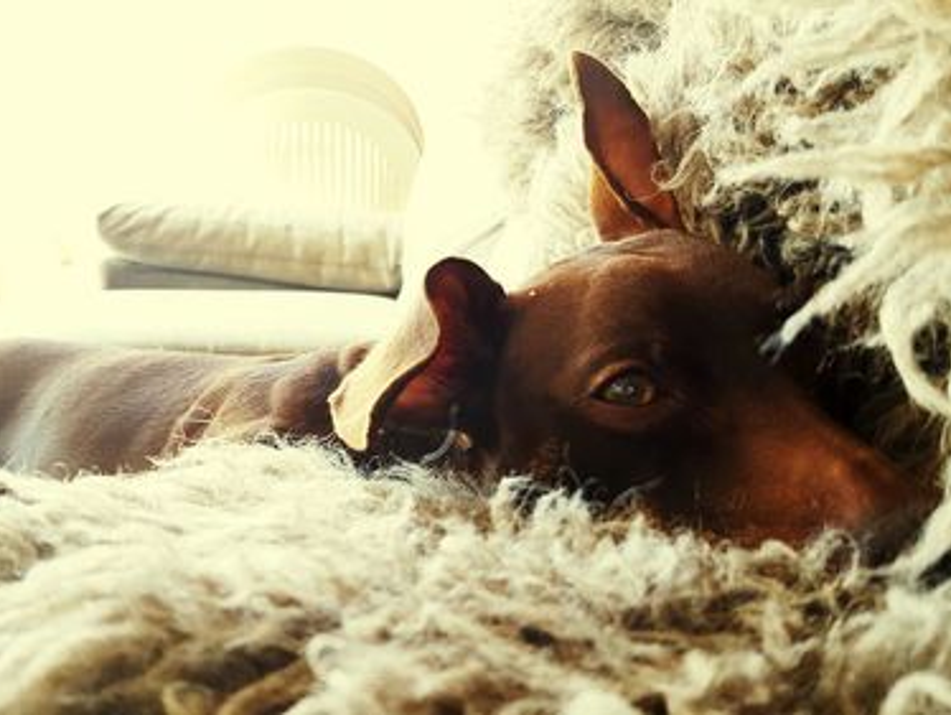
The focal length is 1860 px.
1. What's the distance to the point at [209, 217] from the camera position in cm?
261.9 cm.
2. I need to know: is the point at [583, 390] nearer the camera than the white pillow at [263, 242] is?
Yes.
3. Okay, the point at [598, 390] versus the point at [764, 573]: which one's closer to the camera?
The point at [764, 573].
4. how far between the point at [583, 390] and the white pillow at [263, 242]
Report lengths in cm.
158.4 cm.
5. Determine the distance from the point at [209, 217] to the point at [598, 390]. Report lengths in cm.
162.4 cm.
